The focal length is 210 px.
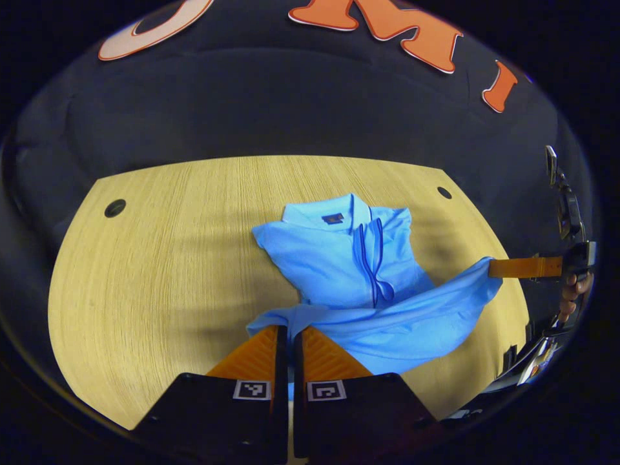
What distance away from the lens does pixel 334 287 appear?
27.5 cm

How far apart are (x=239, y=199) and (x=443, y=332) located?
424 mm

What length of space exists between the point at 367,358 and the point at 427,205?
449 mm

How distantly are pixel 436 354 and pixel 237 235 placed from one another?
37.4 cm

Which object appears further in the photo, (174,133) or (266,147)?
(266,147)

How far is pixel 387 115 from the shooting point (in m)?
0.409

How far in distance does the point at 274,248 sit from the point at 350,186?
26.5 centimetres

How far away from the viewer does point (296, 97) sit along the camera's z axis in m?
0.341

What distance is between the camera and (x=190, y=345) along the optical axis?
7.50 inches

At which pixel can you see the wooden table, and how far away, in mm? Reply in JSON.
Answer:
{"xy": [168, 259], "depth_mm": 262}

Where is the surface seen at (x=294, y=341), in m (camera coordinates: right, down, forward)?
(-0.009, 0.081, 0.118)

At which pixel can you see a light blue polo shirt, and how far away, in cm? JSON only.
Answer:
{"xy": [348, 259], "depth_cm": 31.4}

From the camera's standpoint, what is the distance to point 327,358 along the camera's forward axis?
95mm

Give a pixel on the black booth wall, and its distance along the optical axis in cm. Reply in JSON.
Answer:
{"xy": [264, 109], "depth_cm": 35.4}

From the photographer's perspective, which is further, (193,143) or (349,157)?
(349,157)

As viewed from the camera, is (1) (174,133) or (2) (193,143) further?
(2) (193,143)

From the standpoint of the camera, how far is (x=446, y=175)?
644mm

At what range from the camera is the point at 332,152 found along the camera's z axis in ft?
1.689

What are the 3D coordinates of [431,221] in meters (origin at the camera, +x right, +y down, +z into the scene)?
(0.288, -0.030, 0.431)

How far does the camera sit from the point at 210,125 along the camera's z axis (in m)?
0.354
